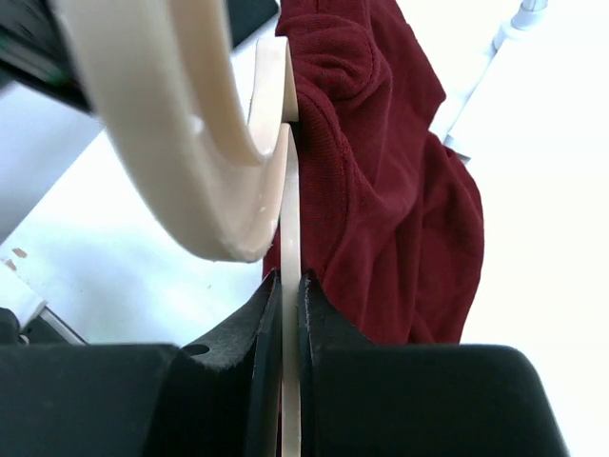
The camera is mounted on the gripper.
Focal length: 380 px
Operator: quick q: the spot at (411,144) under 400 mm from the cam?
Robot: Yes.
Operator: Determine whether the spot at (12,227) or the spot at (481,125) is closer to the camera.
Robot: spot at (481,125)
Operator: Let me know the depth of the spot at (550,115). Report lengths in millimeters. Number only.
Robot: 373
